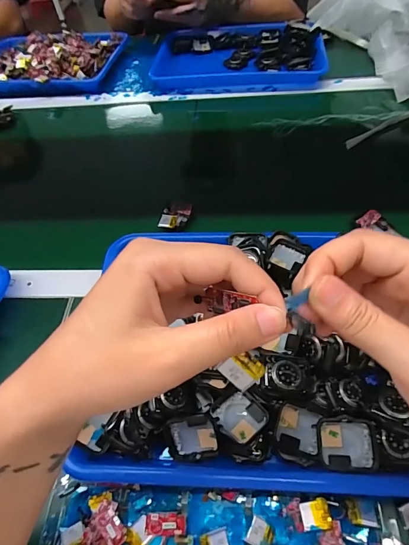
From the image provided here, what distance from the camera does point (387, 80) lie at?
62.2 centimetres

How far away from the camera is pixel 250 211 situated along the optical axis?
1.170 m

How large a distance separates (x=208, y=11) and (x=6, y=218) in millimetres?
1299

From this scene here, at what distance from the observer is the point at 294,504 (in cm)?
27.7

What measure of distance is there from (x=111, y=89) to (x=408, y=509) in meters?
0.779

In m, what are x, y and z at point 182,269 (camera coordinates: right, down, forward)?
(-0.009, -0.001, 0.159)

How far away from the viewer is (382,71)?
62.6cm

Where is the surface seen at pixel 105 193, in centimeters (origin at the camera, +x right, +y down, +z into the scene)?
(-52.6, -42.1, 196.3)

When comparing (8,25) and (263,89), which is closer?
(263,89)

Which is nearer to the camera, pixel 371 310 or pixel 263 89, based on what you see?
pixel 371 310

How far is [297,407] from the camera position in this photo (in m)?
0.297

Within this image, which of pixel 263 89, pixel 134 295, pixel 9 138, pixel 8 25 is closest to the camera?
pixel 134 295

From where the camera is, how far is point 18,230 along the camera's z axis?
1.761 metres

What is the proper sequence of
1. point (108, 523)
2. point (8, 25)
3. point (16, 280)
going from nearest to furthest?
point (108, 523), point (16, 280), point (8, 25)

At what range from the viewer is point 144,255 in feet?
0.508

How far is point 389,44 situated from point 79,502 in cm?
77.0

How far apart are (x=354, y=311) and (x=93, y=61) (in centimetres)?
77.8

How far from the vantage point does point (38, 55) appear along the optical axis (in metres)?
0.746

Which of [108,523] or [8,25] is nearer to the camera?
[108,523]

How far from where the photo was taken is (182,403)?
306mm

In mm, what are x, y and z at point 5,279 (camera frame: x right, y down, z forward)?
(-224, 8, 416)

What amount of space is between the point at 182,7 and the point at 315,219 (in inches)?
27.97

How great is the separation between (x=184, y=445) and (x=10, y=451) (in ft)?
0.536
